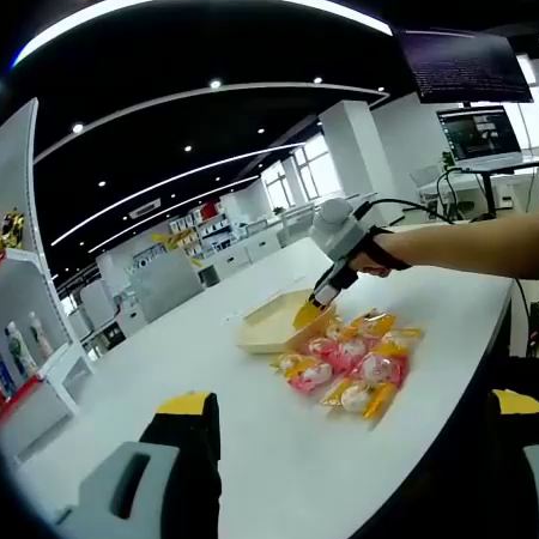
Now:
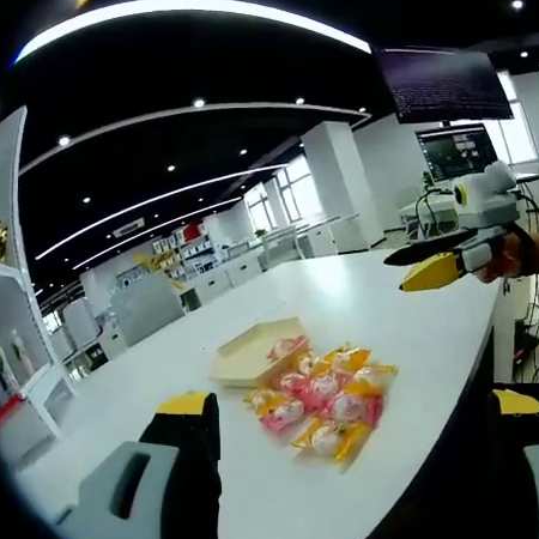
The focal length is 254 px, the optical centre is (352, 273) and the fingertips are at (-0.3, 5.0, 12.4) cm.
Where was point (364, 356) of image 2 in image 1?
[391, 321]
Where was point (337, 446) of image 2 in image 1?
[366, 403]
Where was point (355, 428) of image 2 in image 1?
[383, 387]
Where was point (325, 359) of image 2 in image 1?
[351, 325]
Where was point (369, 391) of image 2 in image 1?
[396, 352]
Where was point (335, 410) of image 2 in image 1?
[364, 370]
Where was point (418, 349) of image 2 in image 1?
[442, 316]
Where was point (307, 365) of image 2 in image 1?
[334, 331]
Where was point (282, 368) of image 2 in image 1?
[309, 334]
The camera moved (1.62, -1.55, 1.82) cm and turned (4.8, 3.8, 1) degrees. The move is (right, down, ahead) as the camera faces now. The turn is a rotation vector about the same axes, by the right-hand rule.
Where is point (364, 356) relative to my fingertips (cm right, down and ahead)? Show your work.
Same point in image 1: (391, 321)
Lens distortion: too large to triangulate
Depth by eye ≈ 33.6 cm
Right of the camera ≈ 1.7 cm
Down from the camera ≈ 11.3 cm
Offset = (right, down, depth) - fingertips = (1.7, 11.3, 33.6) - (-0.3, 5.0, 12.4) = (2.0, 6.3, 21.2) cm
Between the fingers? no
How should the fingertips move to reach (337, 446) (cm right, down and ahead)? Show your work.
Same point in image 1: (366, 403)
Lens distortion: too large to triangulate
Depth by eye ≈ 20.1 cm
Right of the camera ≈ -1.4 cm
Down from the camera ≈ 16.4 cm
Offset = (right, down, depth) - fingertips = (-1.4, 16.4, 20.1) - (-0.3, 5.0, 12.4) = (-1.1, 11.4, 7.7) cm
Between the fingers? no
